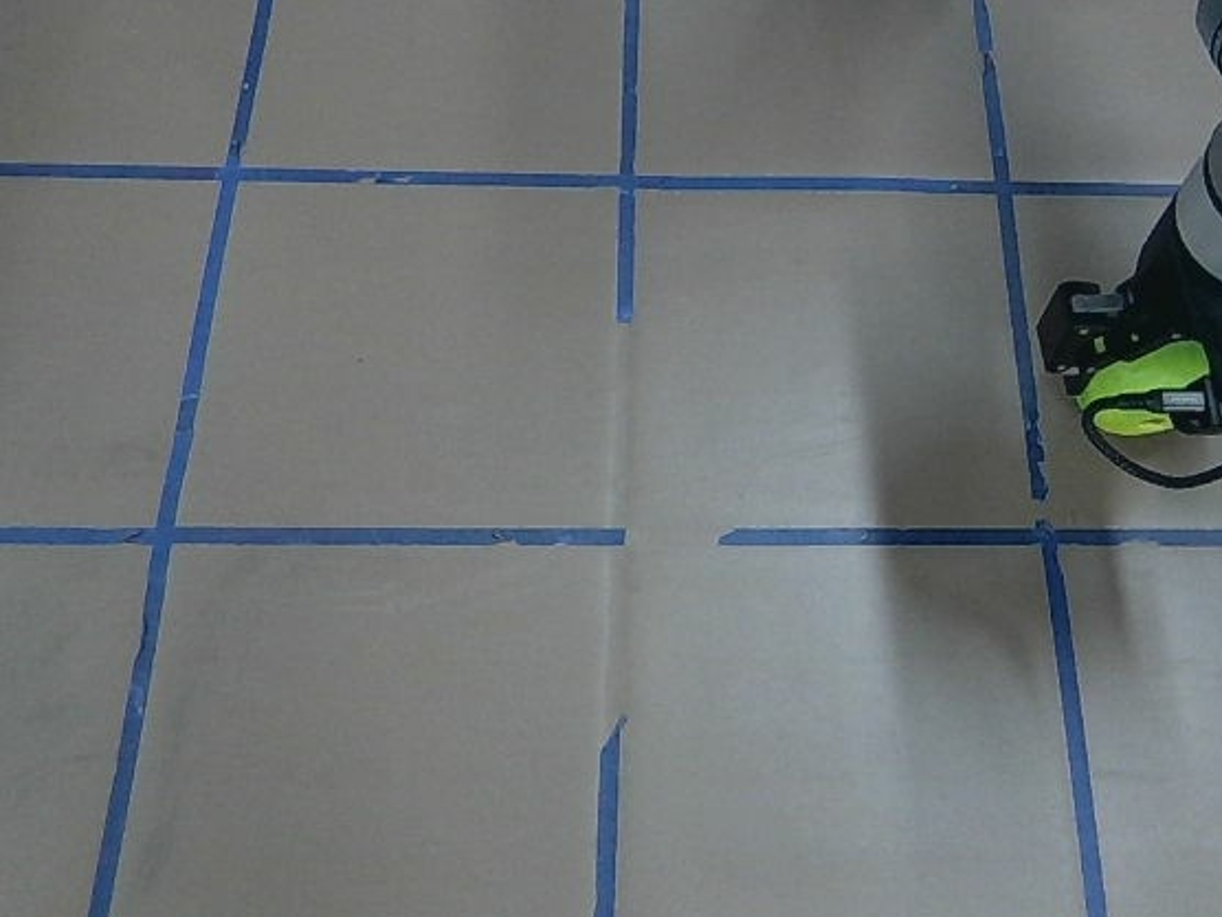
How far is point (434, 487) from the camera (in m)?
0.863
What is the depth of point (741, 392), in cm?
90.3
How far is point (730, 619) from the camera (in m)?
0.832
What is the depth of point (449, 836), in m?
0.769
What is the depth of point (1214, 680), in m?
0.829
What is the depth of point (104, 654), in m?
0.805
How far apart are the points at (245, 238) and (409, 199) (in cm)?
10.2
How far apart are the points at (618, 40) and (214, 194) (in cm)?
27.8
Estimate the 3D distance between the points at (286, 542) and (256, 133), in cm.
28.3
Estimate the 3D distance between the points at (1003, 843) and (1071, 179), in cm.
42.2
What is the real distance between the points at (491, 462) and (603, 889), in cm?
24.0
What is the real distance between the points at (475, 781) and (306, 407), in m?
0.241
